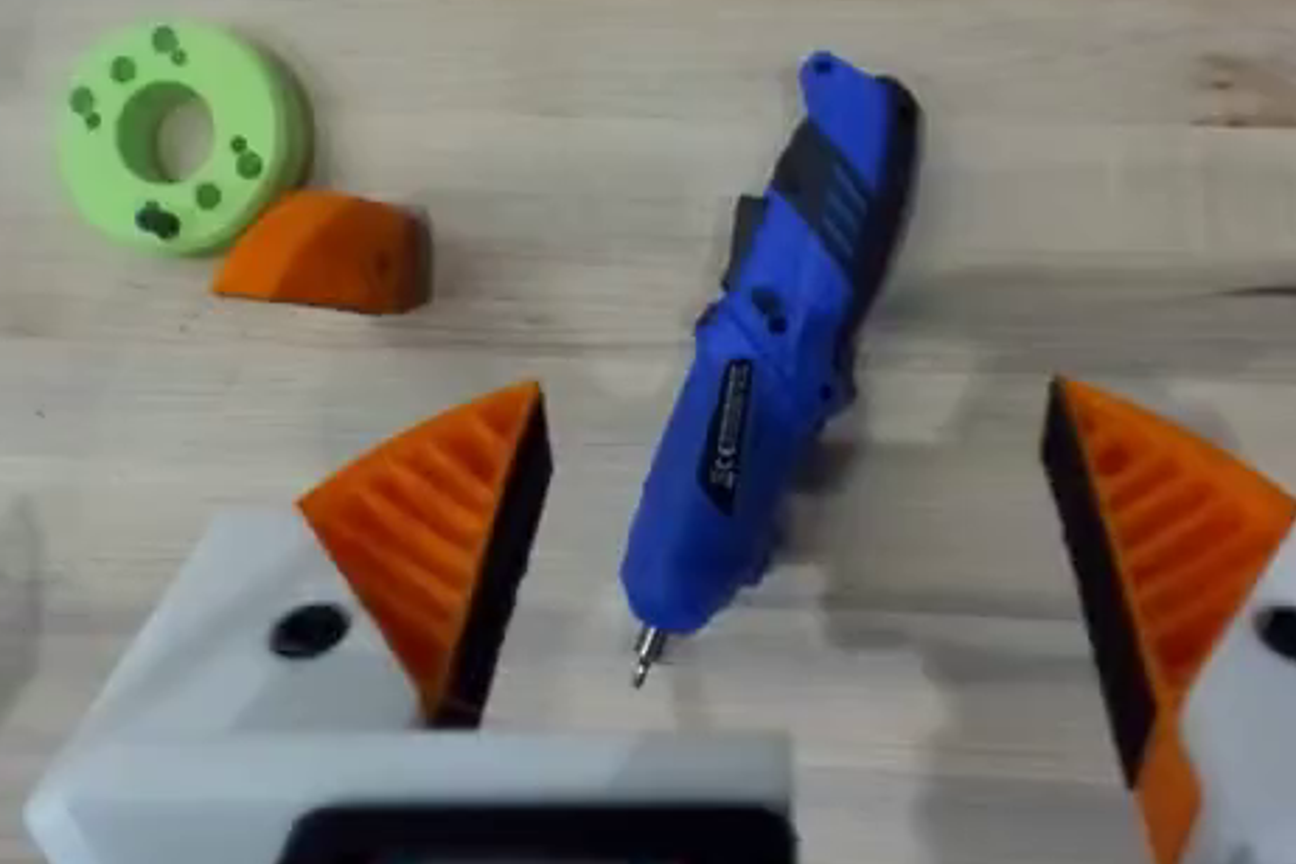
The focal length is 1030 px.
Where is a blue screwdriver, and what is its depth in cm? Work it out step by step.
Position in the image: (778, 357)
Edges: (686, 631), (869, 74)
Size in the image = √((869 - 686)² + (631 - 74)²) = 586 px
Actual size ≈ 19.5 cm
Distance = focal length × actual size / size in the image = 1030 × 19.5 / 586 = 34.3 cm
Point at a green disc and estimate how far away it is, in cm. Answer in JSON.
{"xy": [180, 133], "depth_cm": 39.4}
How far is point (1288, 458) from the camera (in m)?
0.363
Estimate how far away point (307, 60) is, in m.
0.392
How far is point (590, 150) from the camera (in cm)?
38.3
